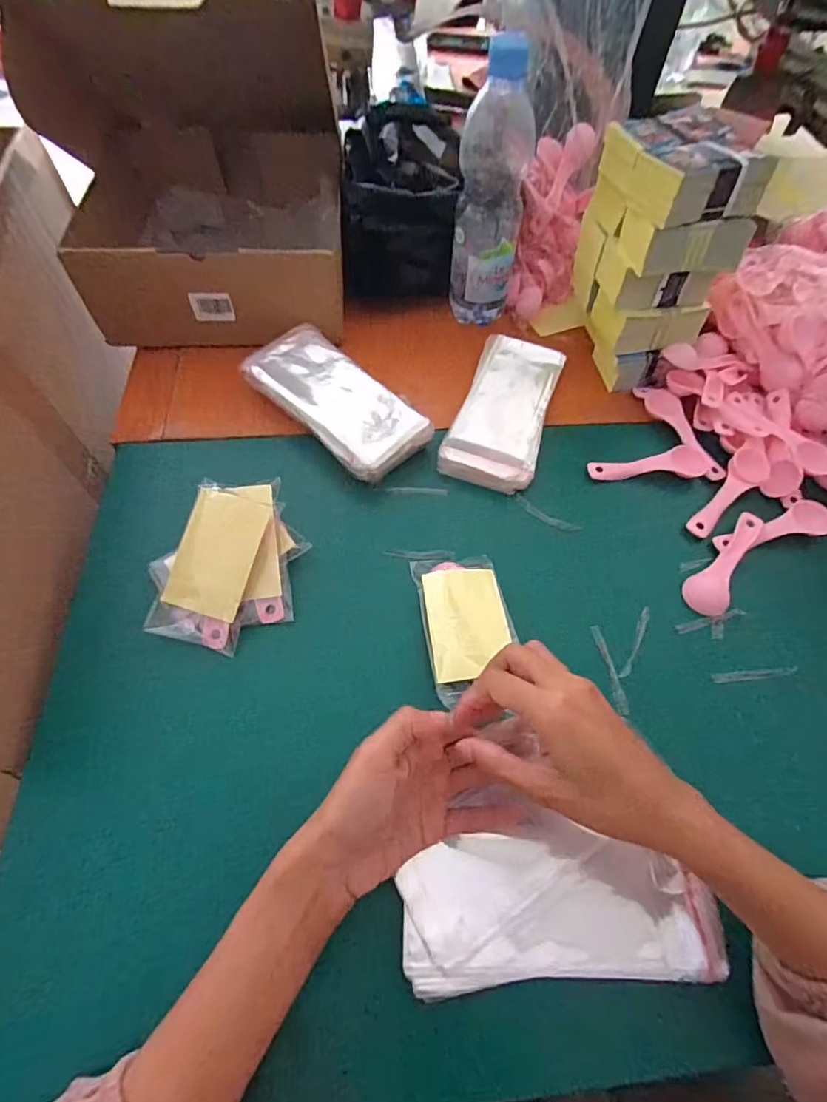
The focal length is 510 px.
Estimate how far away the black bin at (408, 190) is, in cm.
60.0
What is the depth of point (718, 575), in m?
0.435
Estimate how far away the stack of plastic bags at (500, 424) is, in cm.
52.2
